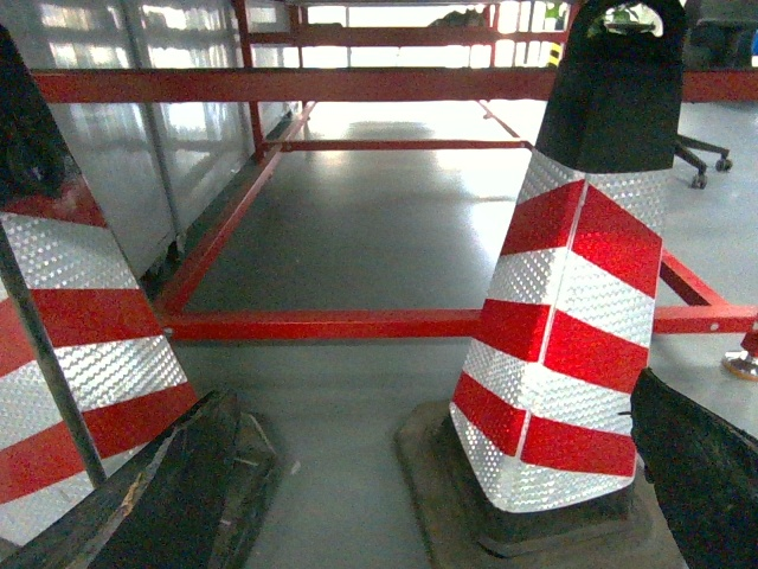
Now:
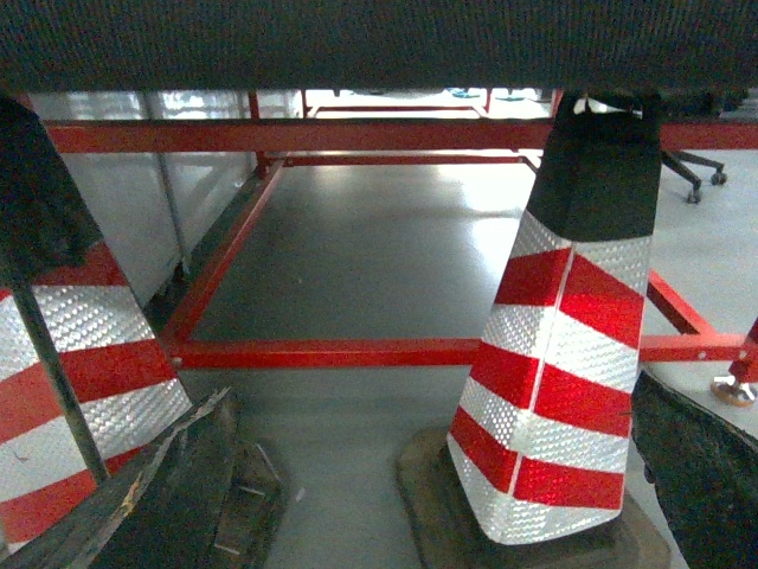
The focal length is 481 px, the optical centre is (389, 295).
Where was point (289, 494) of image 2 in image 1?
[284, 467]
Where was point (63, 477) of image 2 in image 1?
[36, 430]
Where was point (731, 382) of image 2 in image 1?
[744, 356]
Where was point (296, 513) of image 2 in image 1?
[291, 486]
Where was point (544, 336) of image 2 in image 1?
[555, 280]
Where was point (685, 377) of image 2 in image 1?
[695, 353]
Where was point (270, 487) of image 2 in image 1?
[264, 459]
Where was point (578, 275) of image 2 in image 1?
[592, 211]
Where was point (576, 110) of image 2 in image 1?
[590, 32]
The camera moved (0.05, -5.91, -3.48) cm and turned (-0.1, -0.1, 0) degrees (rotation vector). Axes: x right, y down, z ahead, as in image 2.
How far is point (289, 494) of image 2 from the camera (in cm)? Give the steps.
In image 1: (284, 467)
Lens distortion: small
Without the rotation = (284, 467) rotated by (0.1, 0.1, 0) degrees = (285, 466)
Disparity in y = 466 - 494 = -28 px
Pixels from centre = 466 - 295 = 171 px
Depth = (focal length · move down - pixels from centre · move ahead) / disparity = (481 · (-5.91) - 171 · (-3.48)) / (-28) = (-2842.71 - (-595.08)) / (-28) = -2247.63 / (-28) = 80.3 cm
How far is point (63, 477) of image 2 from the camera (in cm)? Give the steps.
In image 1: (36, 430)
Lens distortion: small
Without the rotation = (36, 430) rotated by (0.1, 0.1, 0) degrees = (37, 429)
Disparity in y = 429 - 477 = -48 px
Pixels from centre = 429 - 295 = 134 px
Depth = (focal length · move down - pixels from centre · move ahead) / disparity = (481 · (-5.91) - 134 · (-3.48)) / (-48) = (-2842.71 - (-466.32)) / (-48) = -2376.39 / (-48) = 49.5 cm
